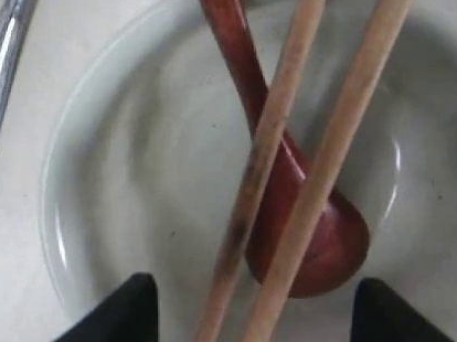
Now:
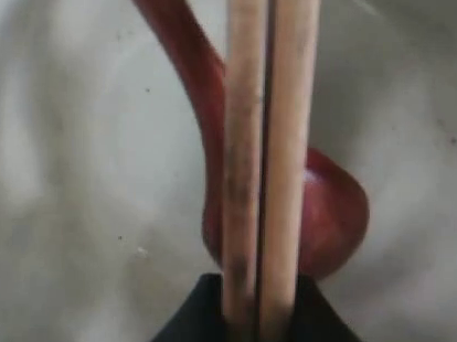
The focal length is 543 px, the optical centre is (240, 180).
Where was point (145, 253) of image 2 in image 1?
[189, 251]
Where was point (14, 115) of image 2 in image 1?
[122, 128]
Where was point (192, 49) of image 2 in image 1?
[260, 100]
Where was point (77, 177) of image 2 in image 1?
[150, 182]
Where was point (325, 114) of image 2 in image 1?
[345, 163]
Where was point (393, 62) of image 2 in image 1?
[401, 131]
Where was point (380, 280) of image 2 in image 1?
hidden
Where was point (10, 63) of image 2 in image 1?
[131, 92]
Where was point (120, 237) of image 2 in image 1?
[173, 235]
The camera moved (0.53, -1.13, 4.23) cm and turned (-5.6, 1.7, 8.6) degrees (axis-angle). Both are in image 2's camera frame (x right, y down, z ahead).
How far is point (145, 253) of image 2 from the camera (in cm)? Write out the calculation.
Same point in image 1: (189, 251)
Lens distortion: small
Without the rotation = (189, 251) rotated by (5.6, -1.7, -8.6) degrees = (180, 206)
Shift in y = 206 - 253 = -47 px
Pixels from centre = 206 - 180 = 26 px
Depth = (focal length · move down - pixels from centre · move ahead) / shift = (543 · (-1.13) - 26 · 4.23) / (-47) = (-613.59 - 109.98) / (-47) = -723.57 / (-47) = 15.4 cm
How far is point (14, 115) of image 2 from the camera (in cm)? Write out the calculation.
Same point in image 1: (122, 128)
Lens distortion: small
Without the rotation = (122, 128) rotated by (5.6, -1.7, -8.6) degrees = (93, 93)
Shift in x = 93 - 14 = 79 px
Pixels from centre = 93 - 240 = -147 px
Depth = (focal length · move right - pixels from centre · move ahead) / shift = (543 · 0.53 - (-147) · 4.23) / 79 = (287.79 - (-621.81)) / 79 = 909.6 / 79 = 11.5 cm
